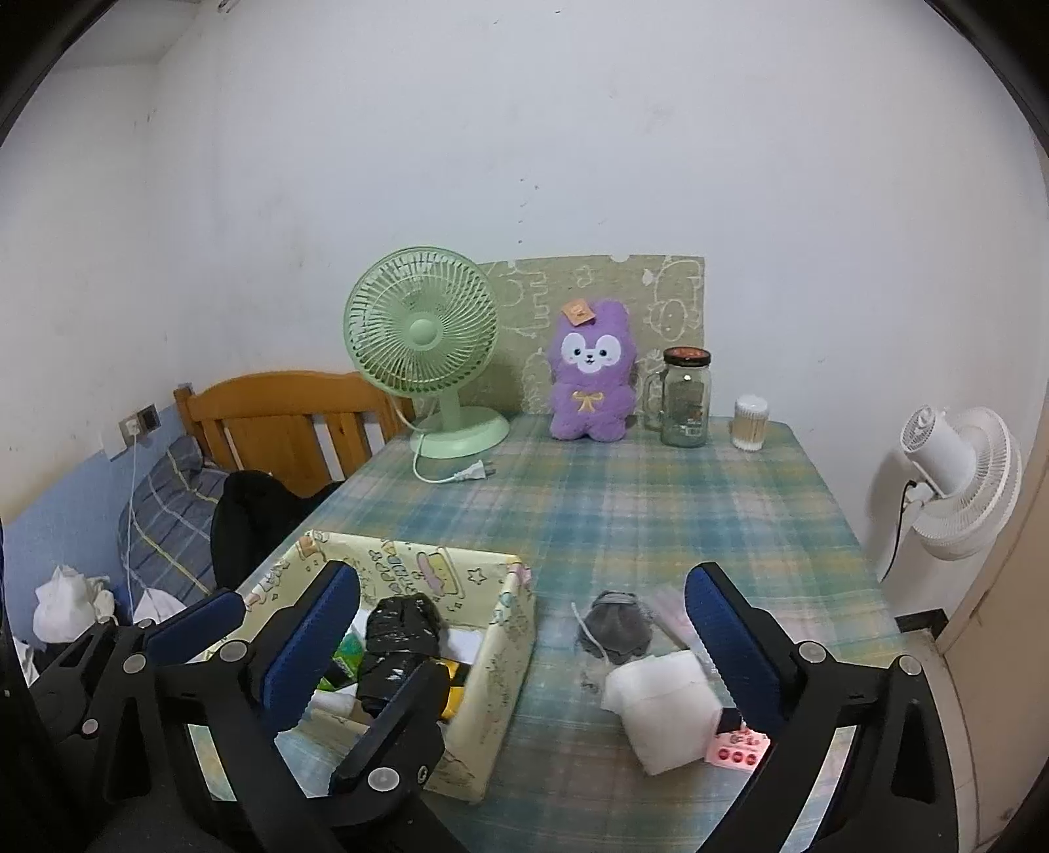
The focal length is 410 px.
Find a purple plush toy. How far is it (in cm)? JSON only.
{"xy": [591, 381], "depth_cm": 59.3}
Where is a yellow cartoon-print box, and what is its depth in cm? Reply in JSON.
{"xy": [505, 650], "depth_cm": 22.6}
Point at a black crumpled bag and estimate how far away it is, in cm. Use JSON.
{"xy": [397, 640], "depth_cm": 24.7}
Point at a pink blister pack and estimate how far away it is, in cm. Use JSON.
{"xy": [738, 748], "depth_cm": 17.9}
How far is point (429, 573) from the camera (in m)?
0.294
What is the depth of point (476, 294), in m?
0.507
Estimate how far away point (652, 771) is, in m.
0.187
